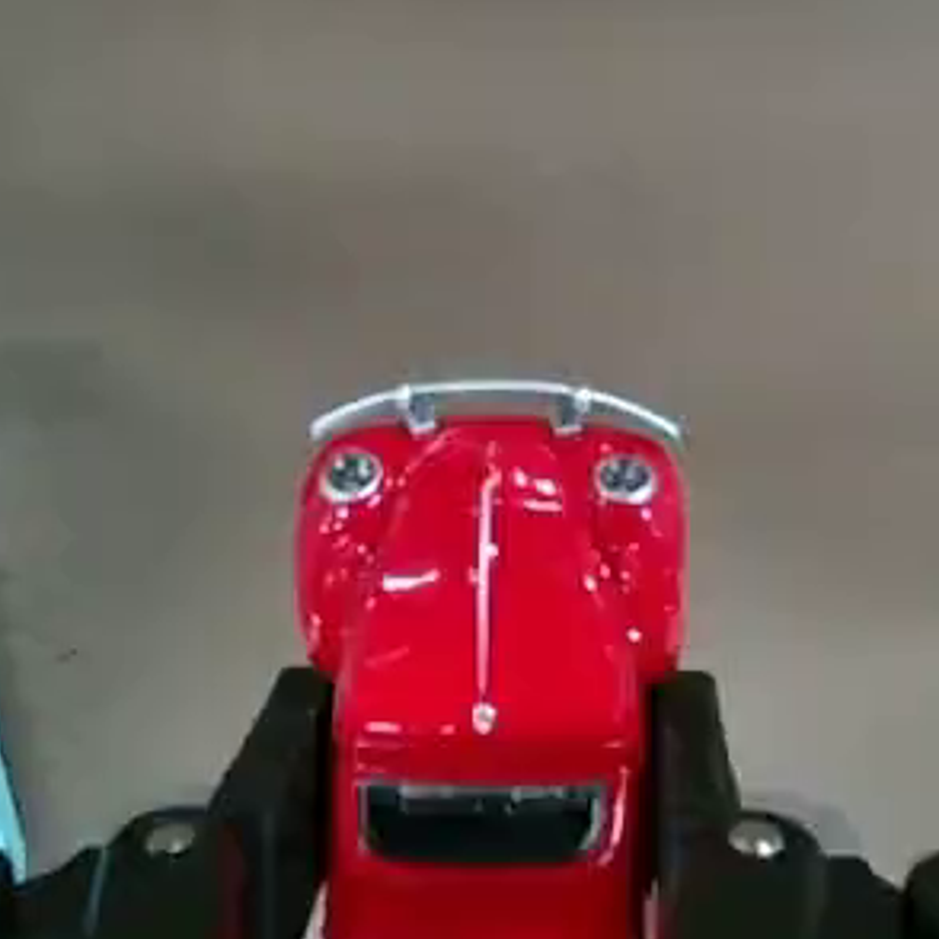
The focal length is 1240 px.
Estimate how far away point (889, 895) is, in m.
0.107
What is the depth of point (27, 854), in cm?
46.1
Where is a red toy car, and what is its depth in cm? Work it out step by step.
Location: (487, 566)
Endpoints: (333, 731), (643, 731)
Apparent span = 643 - 333 = 310 px
Actual span ~ 3.3 cm
Distance = focal length * actual span / apparent span = 1240 * 3.3 / 310 = 13.2 cm
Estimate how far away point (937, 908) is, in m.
0.099
